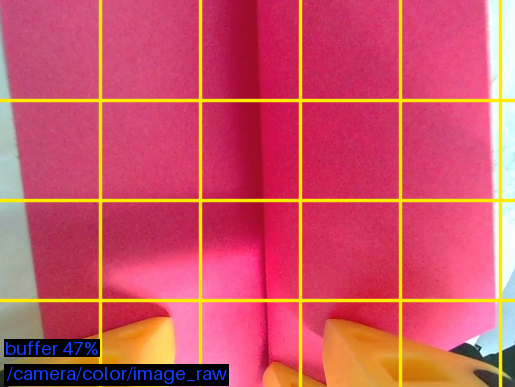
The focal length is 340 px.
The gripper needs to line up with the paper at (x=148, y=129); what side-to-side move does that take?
Left by 2.1 cm
